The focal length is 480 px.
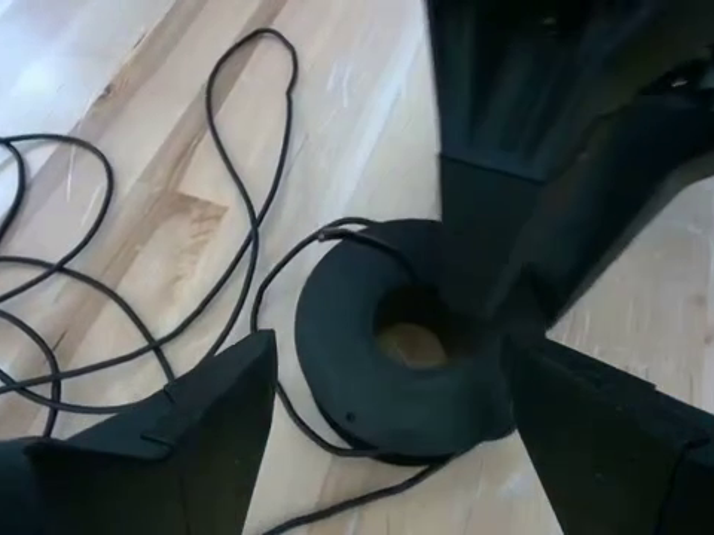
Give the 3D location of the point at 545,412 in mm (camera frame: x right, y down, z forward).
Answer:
(33, 25, 85)

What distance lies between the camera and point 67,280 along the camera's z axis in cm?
17.3

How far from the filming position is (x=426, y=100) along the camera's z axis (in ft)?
0.717

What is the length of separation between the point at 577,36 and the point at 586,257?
6.8cm

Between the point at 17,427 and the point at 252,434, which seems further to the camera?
the point at 17,427

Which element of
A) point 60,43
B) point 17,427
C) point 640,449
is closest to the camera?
point 640,449

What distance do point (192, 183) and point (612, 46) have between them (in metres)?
0.157

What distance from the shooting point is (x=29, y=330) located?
160 millimetres

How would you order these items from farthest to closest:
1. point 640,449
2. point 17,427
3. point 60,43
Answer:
point 60,43 > point 17,427 > point 640,449

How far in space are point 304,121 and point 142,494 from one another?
0.186m

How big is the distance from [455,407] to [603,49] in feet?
0.276

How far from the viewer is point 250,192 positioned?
194 mm

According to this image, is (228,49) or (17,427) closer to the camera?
(17,427)

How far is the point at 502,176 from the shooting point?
0.335 ft

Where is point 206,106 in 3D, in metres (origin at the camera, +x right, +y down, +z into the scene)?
(-0.069, -0.073, 0.215)

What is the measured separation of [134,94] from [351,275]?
6.06 inches

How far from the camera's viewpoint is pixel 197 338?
0.163m

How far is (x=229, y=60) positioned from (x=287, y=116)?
0.166ft

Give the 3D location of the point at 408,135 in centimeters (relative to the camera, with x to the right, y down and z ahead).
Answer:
(2.2, -5.7, 20.9)

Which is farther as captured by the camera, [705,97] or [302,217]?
[302,217]

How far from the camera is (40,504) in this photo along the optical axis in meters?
0.035

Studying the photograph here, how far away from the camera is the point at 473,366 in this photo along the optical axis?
5.07 inches

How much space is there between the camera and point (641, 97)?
138mm
